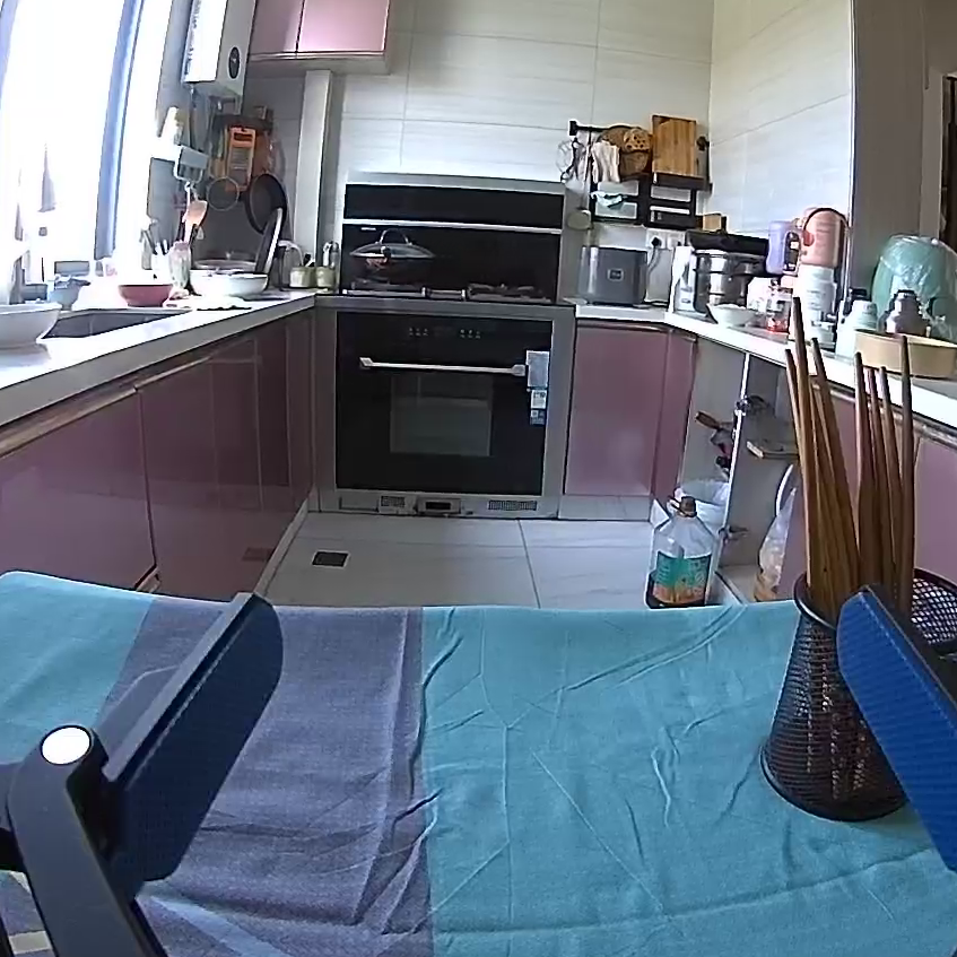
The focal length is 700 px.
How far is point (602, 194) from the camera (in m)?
2.86
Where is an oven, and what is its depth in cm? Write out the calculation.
Position in the image: (447, 397)
Endpoints: (331, 402), (567, 412)
Apparent span = sqrt((567 - 331)^2 + (412 - 402)^2) = 236 px
Actual span: about 84.2 cm
Depth = focal length * actual span / apparent span = 700 * 84.2 / 236 = 249.7 cm
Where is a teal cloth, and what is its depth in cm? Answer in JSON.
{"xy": [661, 953], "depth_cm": 18.5}
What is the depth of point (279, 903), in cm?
18.8
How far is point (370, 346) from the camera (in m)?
2.34
